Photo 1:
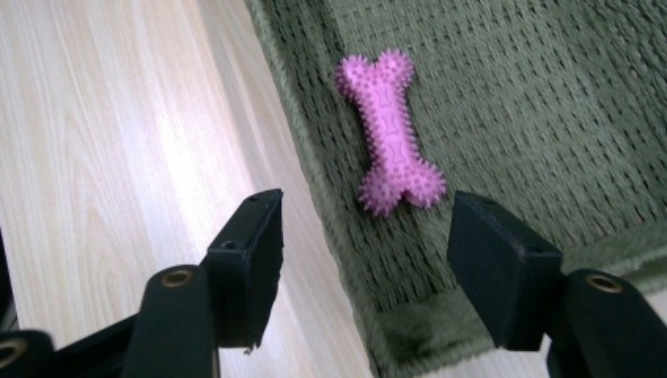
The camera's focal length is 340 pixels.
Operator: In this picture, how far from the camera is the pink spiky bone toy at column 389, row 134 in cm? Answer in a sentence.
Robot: Seen from the camera, the pink spiky bone toy at column 389, row 134 lies at a depth of 23 cm.
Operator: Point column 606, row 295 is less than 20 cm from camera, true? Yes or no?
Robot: yes
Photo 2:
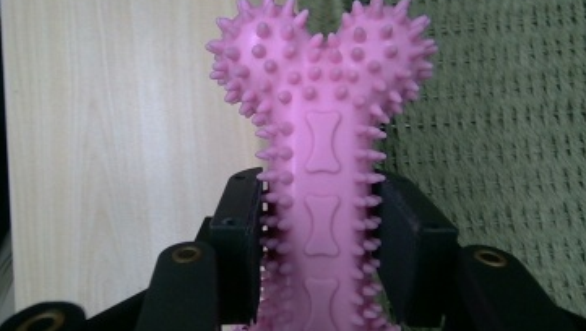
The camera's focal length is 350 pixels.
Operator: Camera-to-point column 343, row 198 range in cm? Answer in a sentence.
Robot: The distance between the lens and point column 343, row 198 is 8 cm.
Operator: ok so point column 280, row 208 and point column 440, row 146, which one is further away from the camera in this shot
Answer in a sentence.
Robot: Comparing point column 280, row 208 with point column 440, row 146, the object at greater depth is point column 440, row 146.
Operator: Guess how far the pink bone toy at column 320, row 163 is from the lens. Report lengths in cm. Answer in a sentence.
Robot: From where the picture was taken, the pink bone toy at column 320, row 163 is about 7 cm away.
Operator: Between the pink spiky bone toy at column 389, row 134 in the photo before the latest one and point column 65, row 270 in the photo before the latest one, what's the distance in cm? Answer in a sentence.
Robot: In the real scene, the pink spiky bone toy at column 389, row 134 in the photo before the latest one and point column 65, row 270 in the photo before the latest one are separated by 26 cm, point to point.
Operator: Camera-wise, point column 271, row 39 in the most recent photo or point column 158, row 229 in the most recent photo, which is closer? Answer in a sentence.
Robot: Looking at point column 271, row 39 in the most recent photo and point column 158, row 229 in the most recent photo, what sits nearer the lens is point column 271, row 39 in the most recent photo.
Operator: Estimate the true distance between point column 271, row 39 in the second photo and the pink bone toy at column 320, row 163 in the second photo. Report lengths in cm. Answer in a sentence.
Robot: The real-world distance between point column 271, row 39 in the second photo and the pink bone toy at column 320, row 163 in the second photo is approximately 3 cm.
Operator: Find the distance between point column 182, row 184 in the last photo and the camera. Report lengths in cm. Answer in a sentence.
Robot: The camera sees point column 182, row 184 in the last photo at a depth of 27 cm.
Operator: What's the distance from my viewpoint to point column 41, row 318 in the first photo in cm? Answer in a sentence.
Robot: Relative to the camera, point column 41, row 318 in the first photo sits at a depth of 25 cm.
